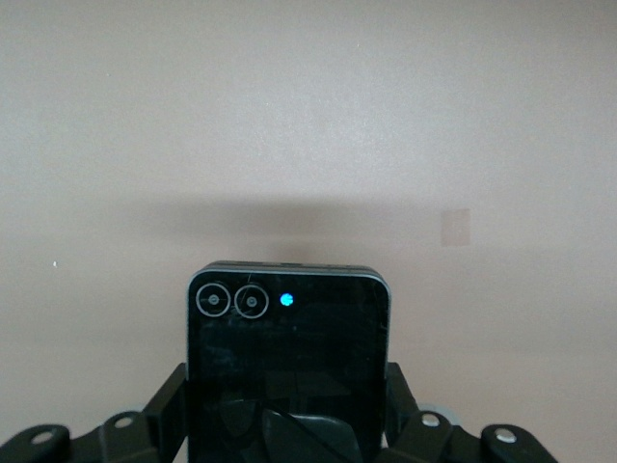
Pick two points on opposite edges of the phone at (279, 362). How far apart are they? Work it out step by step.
Physical size: about 7.3 cm
Edges: (187, 362), (386, 362)
Apparent size = 386 - 187 = 199 px
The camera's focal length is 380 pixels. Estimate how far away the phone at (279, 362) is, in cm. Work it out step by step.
Depth = focal length * physical size / apparent size = 380 * 7.3 / 199 = 13.9 cm
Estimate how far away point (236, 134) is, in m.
0.284
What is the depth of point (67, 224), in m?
0.296
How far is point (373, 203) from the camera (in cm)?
29.4
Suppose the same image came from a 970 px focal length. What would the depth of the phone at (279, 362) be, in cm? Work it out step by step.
Depth = focal length * physical size / apparent size = 970 * 7.3 / 199 = 35.6 cm
